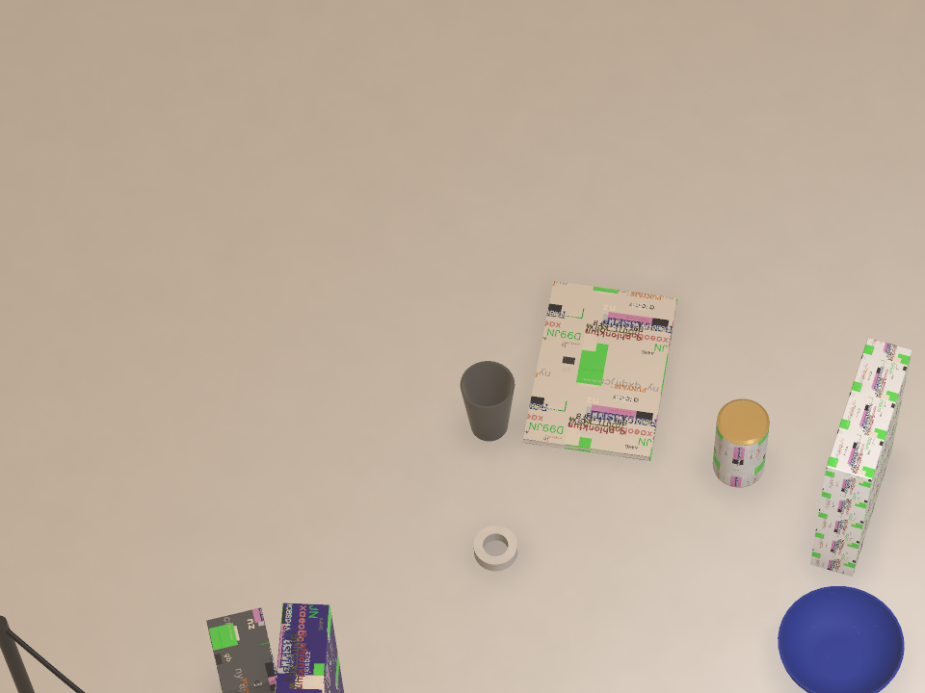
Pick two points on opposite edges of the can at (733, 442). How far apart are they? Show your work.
Physical size ≈ 6.4 cm
Opposite edges: (715, 440), (766, 446)
Size in pixels = √((766 - 715)² + (446 - 440)²) = 51 px
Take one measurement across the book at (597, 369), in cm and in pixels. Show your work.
Physical size ≈ 16.5 cm
Opposite edges: (539, 360), (663, 380)
Size in pixels = √((663 - 539)² + (380 - 360)²) = 126 px
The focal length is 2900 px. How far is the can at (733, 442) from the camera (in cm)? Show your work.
Distance from the camera = focal length · physical size / size in pixels = 2900 · 6.4 / 51 = 363.9 cm
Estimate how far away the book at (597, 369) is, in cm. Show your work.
Distance from the camera = focal length · physical size / size in pixels = 2900 · 16.5 / 126 = 379.8 cm
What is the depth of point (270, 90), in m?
4.050
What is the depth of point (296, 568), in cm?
367.3
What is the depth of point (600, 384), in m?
3.783
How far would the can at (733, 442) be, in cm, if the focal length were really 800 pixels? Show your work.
Distance from the camera = focal length · physical size / size in pixels = 800 · 6.4 / 51 = 100.4 cm
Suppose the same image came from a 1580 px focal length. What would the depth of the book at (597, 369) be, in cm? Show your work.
Distance from the camera = focal length · physical size / size in pixels = 1580 · 16.5 / 126 = 206.9 cm
